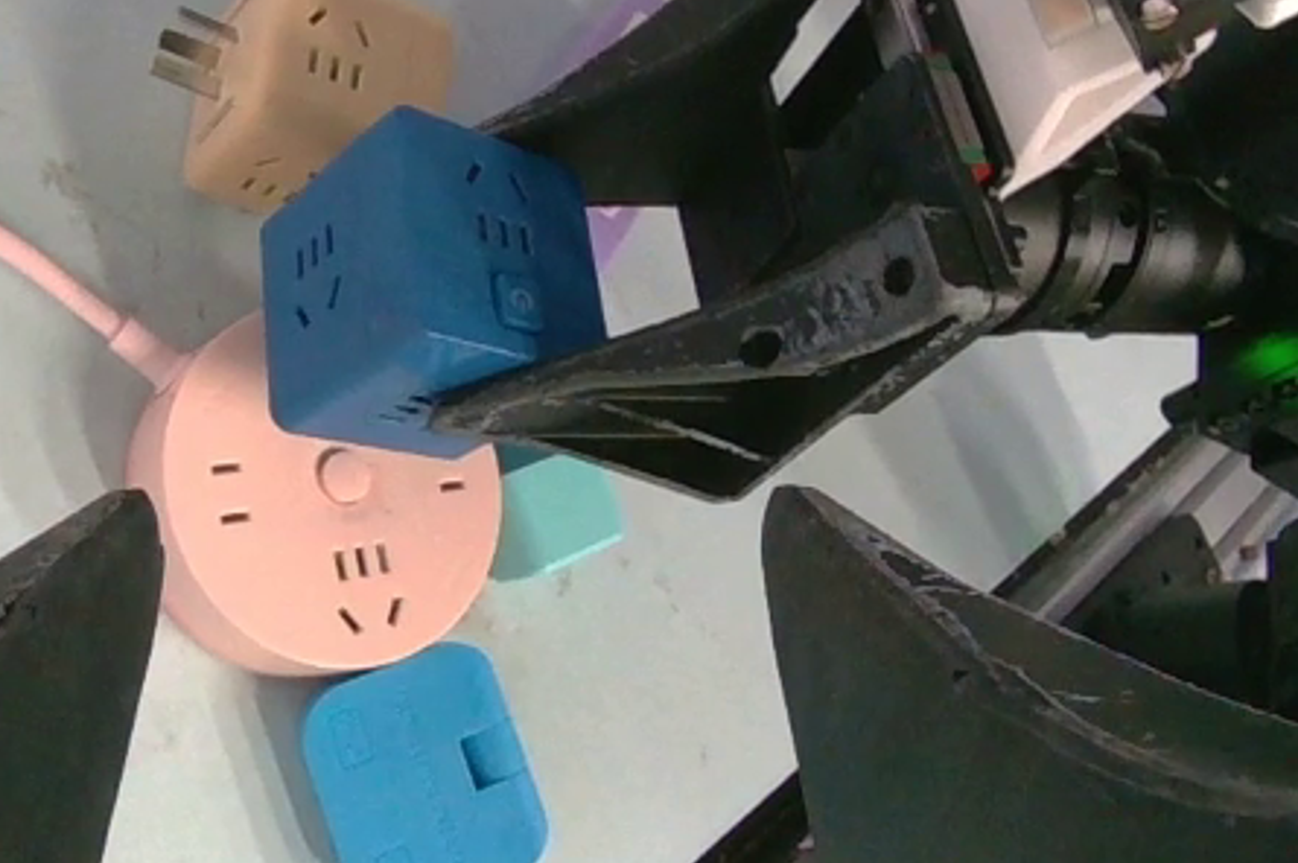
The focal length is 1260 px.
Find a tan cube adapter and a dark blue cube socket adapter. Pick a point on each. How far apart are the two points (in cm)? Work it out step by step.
Tan cube adapter: pixel (319, 53), depth ≈ 33.6 cm
Dark blue cube socket adapter: pixel (430, 272), depth ≈ 26.9 cm
Gap across the image ≈ 7.2 cm
Depth gap = 33.6 - 26.9 = 6.7 cm
Straight-line distance = √(gap across the image² + depth gap²) = √(7.2² + 6.7²) = 9.8 cm
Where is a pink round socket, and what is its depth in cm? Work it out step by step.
Location: (328, 540)
Opposite edges: (139, 429), (460, 614)
Size in pixels = √((460 - 139)² + (614 - 429)²) = 370 px
True size ≈ 10.0 cm
Distance = focal length × true size / size in pixels = 1260 × 10.0 / 370 = 34.1 cm
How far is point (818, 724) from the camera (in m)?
0.12
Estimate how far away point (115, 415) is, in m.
0.34
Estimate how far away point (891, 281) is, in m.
0.24
